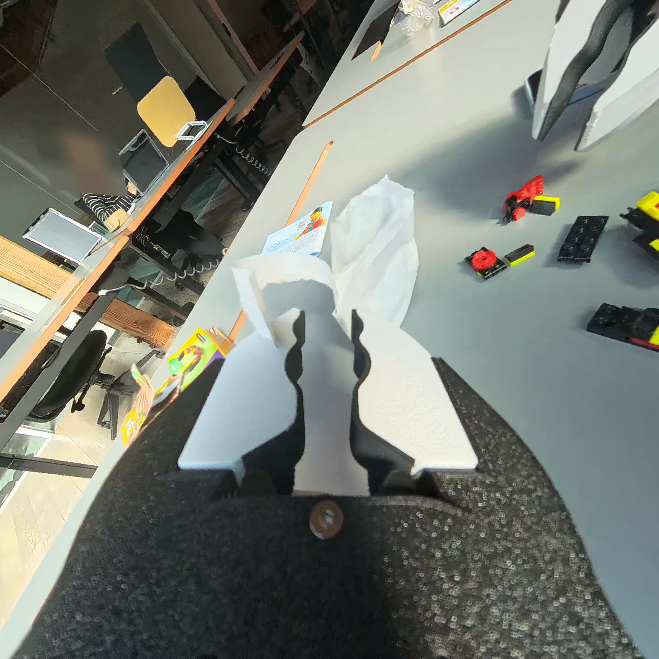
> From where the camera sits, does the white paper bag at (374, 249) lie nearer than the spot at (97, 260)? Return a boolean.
True
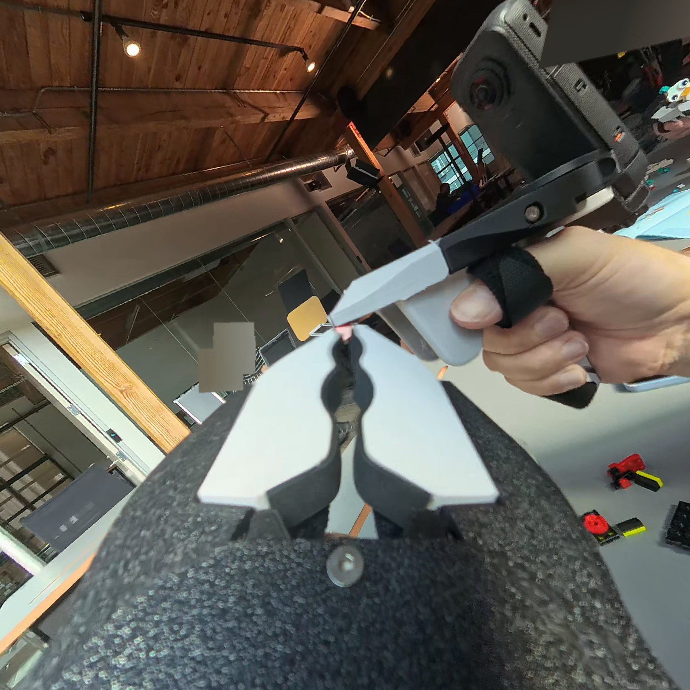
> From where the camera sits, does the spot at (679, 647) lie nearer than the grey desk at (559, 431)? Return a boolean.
True
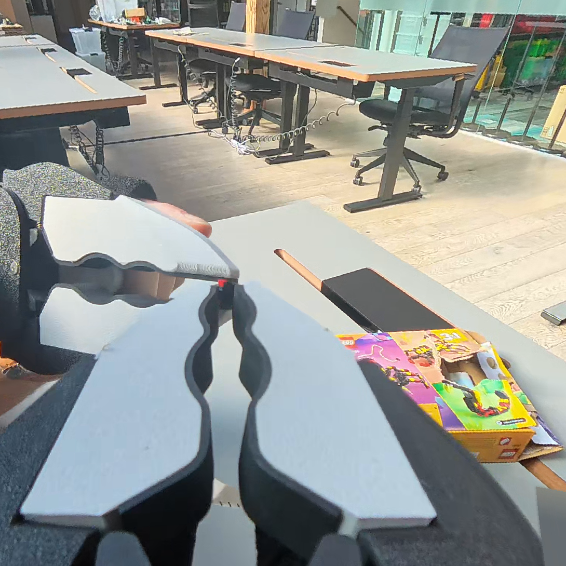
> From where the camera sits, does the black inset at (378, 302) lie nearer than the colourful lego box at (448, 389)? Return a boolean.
False
